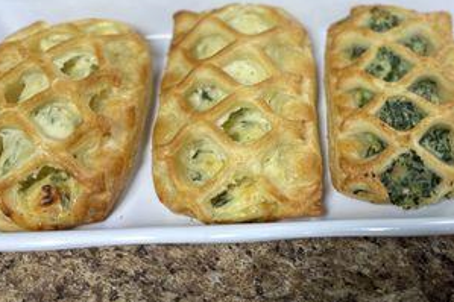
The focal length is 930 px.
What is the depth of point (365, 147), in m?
0.43
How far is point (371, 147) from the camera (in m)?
0.43
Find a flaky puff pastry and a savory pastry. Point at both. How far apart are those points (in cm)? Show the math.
Flaky puff pastry: at (47, 128), depth ≈ 42.6 cm
Savory pastry: at (239, 117), depth ≈ 43.5 cm
Offset in the image plane ≈ 8.7 cm
Depth offset = 43.5 − 42.6 = 0.9 cm
Straight-line distance = √(offset in the image plane² + depth offset²) = √(8.7² + 0.9²) = 8.7 cm
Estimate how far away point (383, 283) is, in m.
0.42
